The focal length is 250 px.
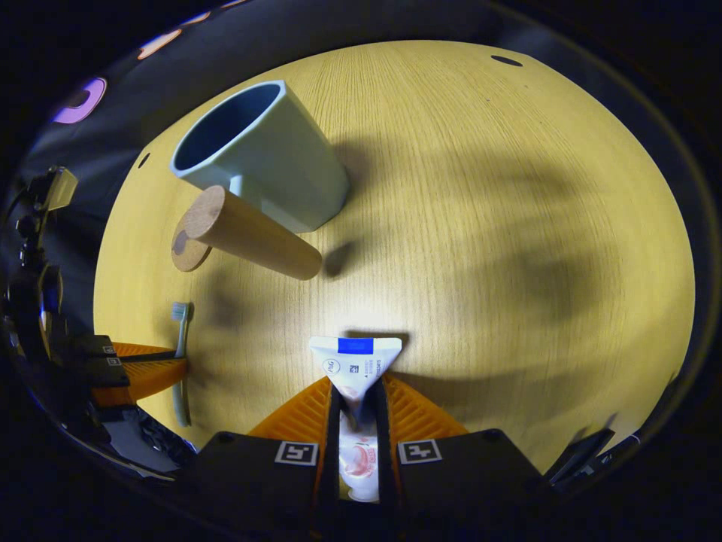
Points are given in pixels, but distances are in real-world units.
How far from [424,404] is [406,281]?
2.82 inches

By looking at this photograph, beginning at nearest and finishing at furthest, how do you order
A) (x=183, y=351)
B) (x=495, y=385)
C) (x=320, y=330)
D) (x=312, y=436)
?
(x=312, y=436)
(x=495, y=385)
(x=320, y=330)
(x=183, y=351)

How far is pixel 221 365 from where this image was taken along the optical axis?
5.97 inches

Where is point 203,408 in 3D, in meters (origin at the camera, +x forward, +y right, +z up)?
(0.151, -0.145, -0.142)

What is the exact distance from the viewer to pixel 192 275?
0.593 ft

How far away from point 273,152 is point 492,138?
146mm

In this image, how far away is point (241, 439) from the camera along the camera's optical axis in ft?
0.186

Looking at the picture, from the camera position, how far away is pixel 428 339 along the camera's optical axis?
0.117m

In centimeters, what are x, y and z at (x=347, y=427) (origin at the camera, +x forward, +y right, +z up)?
(10.2, -0.7, -9.3)

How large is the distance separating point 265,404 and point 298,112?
193mm

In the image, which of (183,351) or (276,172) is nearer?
(276,172)

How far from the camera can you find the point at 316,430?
76 mm

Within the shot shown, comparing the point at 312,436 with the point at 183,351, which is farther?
the point at 183,351

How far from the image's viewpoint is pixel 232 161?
70 mm

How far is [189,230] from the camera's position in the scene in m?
0.057

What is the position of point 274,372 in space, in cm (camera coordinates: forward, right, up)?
(13.8, -5.7, -7.5)

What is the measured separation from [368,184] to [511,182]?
0.091 metres

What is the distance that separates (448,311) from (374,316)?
3.9 cm

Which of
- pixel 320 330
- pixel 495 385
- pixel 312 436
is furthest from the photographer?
pixel 320 330

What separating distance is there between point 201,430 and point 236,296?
172 millimetres

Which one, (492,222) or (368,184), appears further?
(368,184)

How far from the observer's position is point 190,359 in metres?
0.164

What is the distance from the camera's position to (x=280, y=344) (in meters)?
0.141
